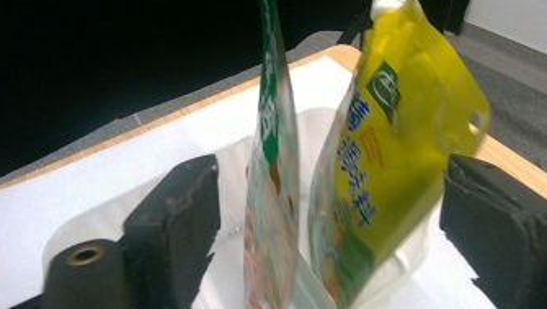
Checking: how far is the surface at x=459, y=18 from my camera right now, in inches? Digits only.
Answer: 65.4
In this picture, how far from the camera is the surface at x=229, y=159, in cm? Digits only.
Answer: 28.6
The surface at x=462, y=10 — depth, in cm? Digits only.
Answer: 162.5
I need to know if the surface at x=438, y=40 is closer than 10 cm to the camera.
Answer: No.
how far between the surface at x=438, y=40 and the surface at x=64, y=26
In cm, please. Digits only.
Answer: 108.4
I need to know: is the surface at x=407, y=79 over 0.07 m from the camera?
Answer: Yes.
